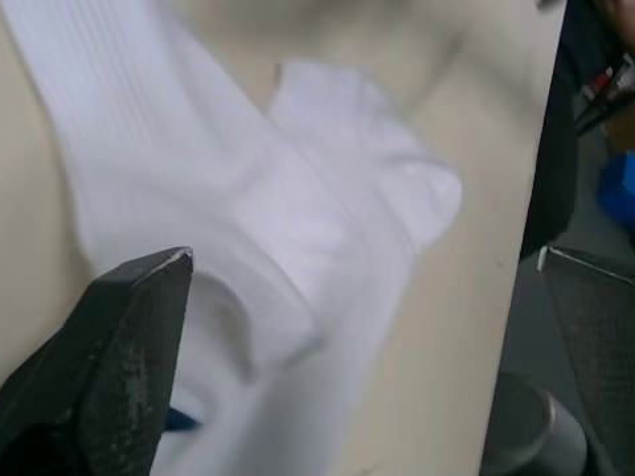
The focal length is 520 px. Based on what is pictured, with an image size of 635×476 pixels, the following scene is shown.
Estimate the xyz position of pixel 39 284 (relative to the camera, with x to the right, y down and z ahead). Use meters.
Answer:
(-0.069, 0.012, 0.129)

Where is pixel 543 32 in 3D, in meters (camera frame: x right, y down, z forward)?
(0.193, -0.176, 0.434)

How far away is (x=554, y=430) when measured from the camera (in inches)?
13.12

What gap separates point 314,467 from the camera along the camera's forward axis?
0.142 metres

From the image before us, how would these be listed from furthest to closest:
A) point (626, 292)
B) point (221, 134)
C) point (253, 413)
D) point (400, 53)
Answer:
point (400, 53)
point (221, 134)
point (253, 413)
point (626, 292)

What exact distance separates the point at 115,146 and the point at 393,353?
112 mm

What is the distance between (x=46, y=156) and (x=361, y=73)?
0.155 metres

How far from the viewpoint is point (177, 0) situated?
210 mm

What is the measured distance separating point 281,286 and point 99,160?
66mm

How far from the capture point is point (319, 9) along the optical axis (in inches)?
10.44

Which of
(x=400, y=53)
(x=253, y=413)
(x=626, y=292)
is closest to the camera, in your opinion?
(x=626, y=292)

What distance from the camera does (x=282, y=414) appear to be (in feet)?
0.467

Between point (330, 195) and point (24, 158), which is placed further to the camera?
point (330, 195)

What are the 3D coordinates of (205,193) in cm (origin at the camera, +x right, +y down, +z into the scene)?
(-3.6, -1.4, 16.6)

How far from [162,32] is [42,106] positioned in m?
0.061

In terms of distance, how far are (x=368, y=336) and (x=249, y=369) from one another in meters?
0.046

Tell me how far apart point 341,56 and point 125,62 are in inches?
4.38

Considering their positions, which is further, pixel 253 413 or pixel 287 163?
pixel 287 163

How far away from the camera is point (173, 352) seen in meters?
0.091

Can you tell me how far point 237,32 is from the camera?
22.0 cm

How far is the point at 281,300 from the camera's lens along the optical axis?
15.8cm

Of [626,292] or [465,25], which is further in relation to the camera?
[465,25]

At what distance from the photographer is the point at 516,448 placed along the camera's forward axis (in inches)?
13.04
